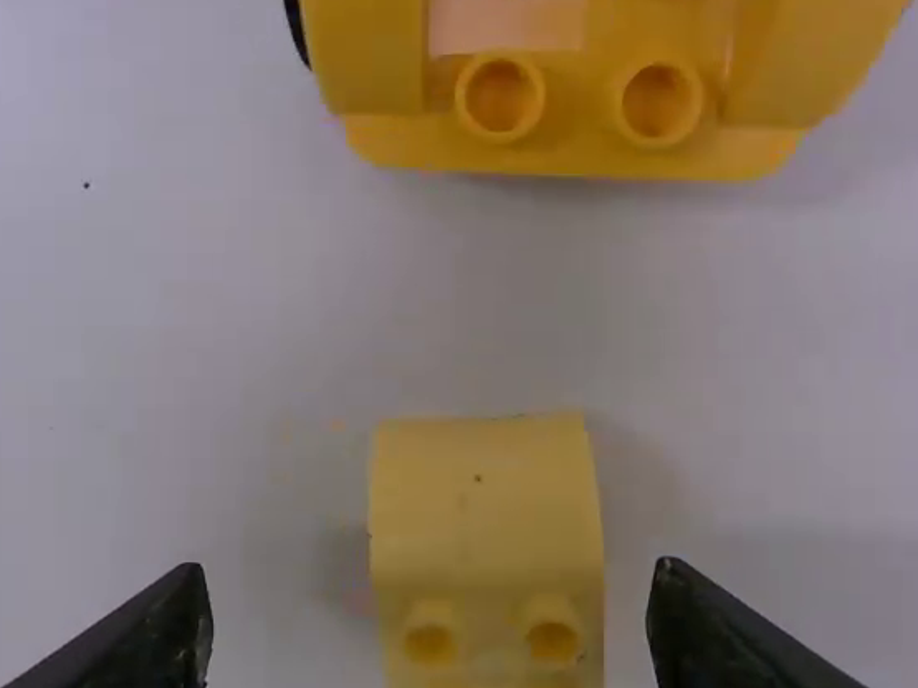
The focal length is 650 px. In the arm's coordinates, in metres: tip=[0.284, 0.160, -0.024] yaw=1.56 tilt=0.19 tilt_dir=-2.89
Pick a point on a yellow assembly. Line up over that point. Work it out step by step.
Yellow assembly: pixel (626, 66)
Going straight down, the gripper lands at: (432, 597)
Error right in the picture ~ 0.021 m
Error up in the picture ~ 0.069 m
Picture right, in the arm's axes = (cos(yaw), sin(yaw)) = (cos(1.56), sin(1.56)) = (0.011, 1.000)
Picture up, in the arm's axes = (-sin(yaw), cos(yaw)) = (-1.000, 0.011)
Move = error right * picture right + error up * picture up = 0.021 * (0.011, 1.000) + 0.069 * (-1.000, 0.011) = (-0.069, 0.022) m
New position = tip + move = (0.284, 0.160) + (-0.069, 0.022) = (0.215, 0.182) m
Length of the move = sqrt((-0.069)**2 + 0.022**2) = 0.072 m
Lined up before moving (within 0.02 m)? 0.072 >= 0.02, so no
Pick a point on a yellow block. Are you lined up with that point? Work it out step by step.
Yellow block: pixel (485, 518)
Going straight down, the gripper lands at: (432, 597)
Error right in the picture ~ 0.008 m
Error up in the picture ~ 0.016 m
Picture right, in the arm's axes = (cos(yaw), sin(yaw)) = (cos(1.56), sin(1.56)) = (0.011, 1.000)
Picture up, in the arm's axes = (-sin(yaw), cos(yaw)) = (-1.000, 0.011)
Move = error right * picture right + error up * picture up = 0.008 * (0.011, 1.000) + 0.016 * (-1.000, 0.011) = (-0.016, 0.008) m
New position = tip + move = (0.284, 0.160) + (-0.016, 0.008) = (0.268, 0.168) m
Length of the move = sqrt((-0.016)**2 + 0.008**2) = 0.018 m
Lined up (within 0.02 m)? 0.018 < 0.02, so yes
